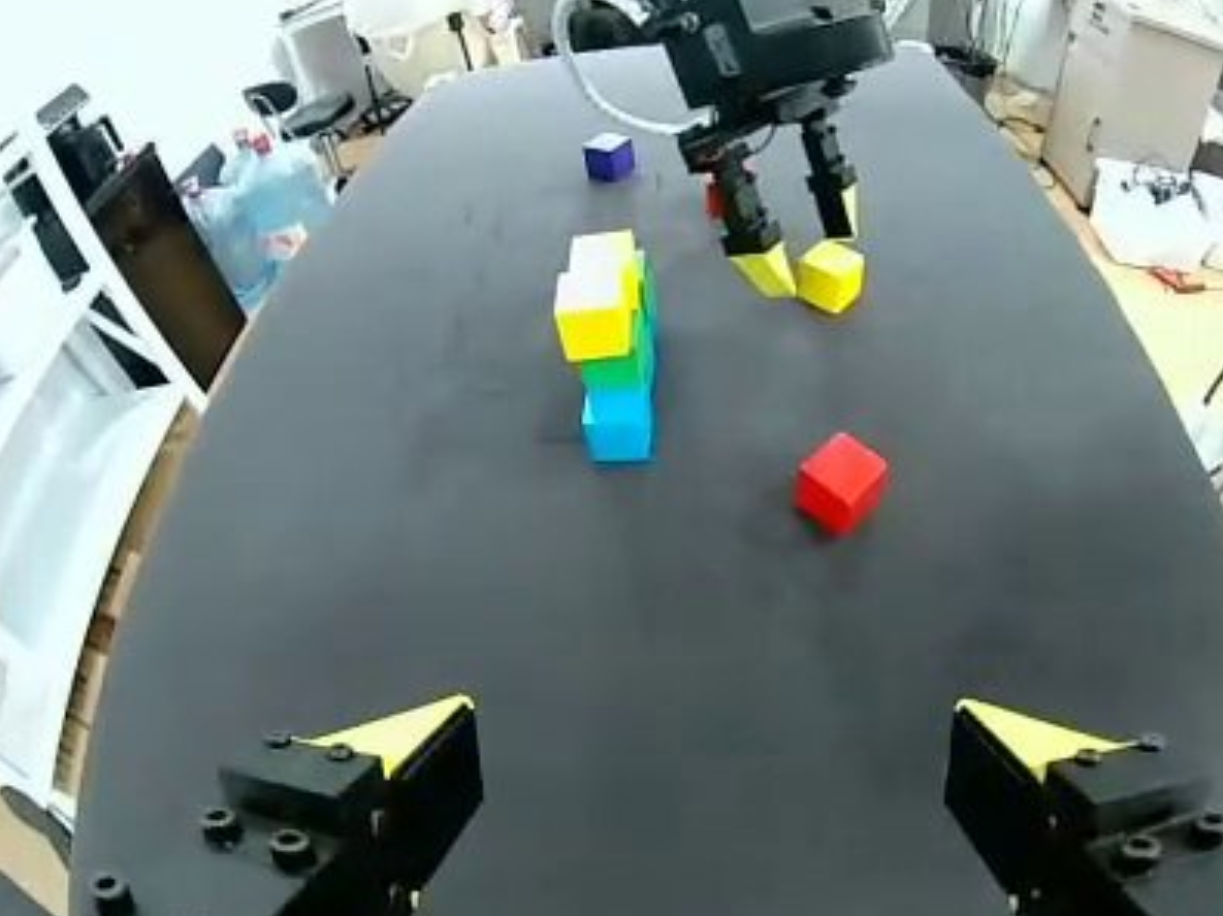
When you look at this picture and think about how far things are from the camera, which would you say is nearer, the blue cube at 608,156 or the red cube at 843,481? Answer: The red cube is closer.
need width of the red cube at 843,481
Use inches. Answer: Best guess: 1.5 in.
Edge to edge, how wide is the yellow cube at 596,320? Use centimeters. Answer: Approximately 3.3 cm.
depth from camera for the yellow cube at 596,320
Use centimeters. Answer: It's 28.1 cm away.
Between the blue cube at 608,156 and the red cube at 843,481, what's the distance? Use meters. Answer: I'd say 0.363 m.
